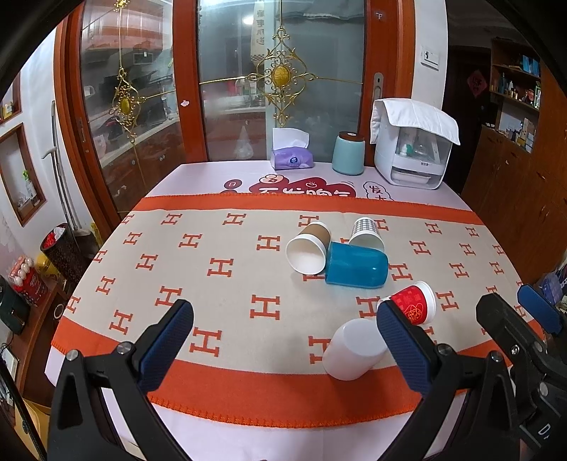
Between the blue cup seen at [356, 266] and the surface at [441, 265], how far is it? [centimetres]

It's about 24 centimetres.

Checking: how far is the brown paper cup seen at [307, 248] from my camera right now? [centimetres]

Close to 36 centimetres.

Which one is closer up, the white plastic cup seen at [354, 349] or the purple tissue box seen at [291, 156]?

Going with the white plastic cup.

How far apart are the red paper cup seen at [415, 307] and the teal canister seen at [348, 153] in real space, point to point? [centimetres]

Estimated: 54 centimetres.

